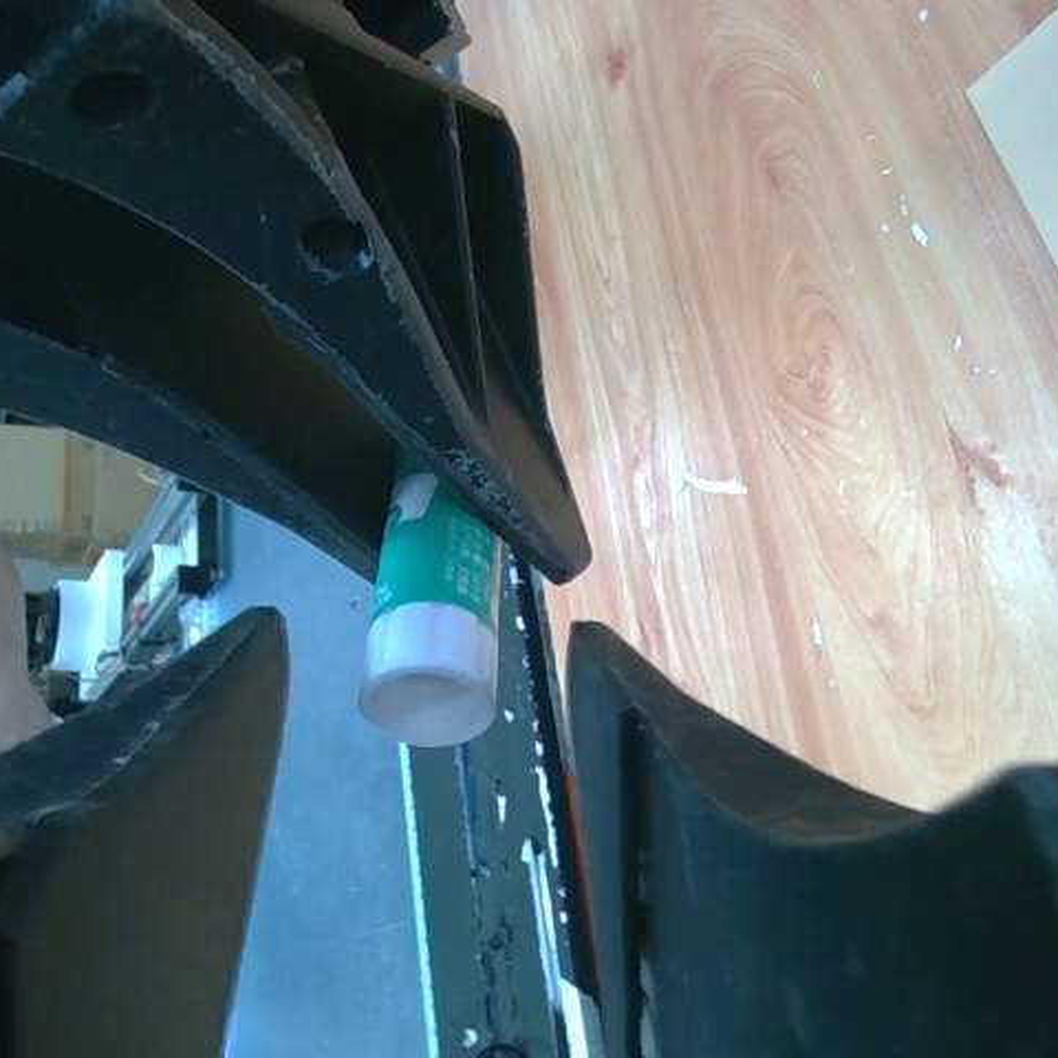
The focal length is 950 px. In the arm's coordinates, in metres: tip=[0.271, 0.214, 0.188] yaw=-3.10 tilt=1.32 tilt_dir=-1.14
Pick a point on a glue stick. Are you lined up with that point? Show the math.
Glue stick: at (426, 704)
Going straight down, the gripper lands at: (1019, 677)
Gap right in the picture ≈ 0.014 m (as if seen from straight overhead; perspective puts the point's pixel left of the landing spot)
Gap up in the picture ≈ -0.012 m
Picture right, in the arm's axes = (cos(yaw), sin(yaw)) = (cos(-3.10), sin(-3.10)) = (-0.999, -0.042)
Picture up, in the arm's axes = (-sin(yaw), cos(yaw)) = (0.042, -0.999)
Move = gap right × picture right + gap up × picture up = 0.014 × (-0.999, -0.042) + (-0.012) × (0.042, -0.999) = (-0.014, 0.011) m
Goal = tip + move = (0.271, 0.214) + (-0.014, 0.011) = (0.257, 0.225) m
Distance to move = √((-0.014)² + 0.011²) = 0.018 m
Lined up (within 0.02 m)? 0.018 < 0.02, so yes
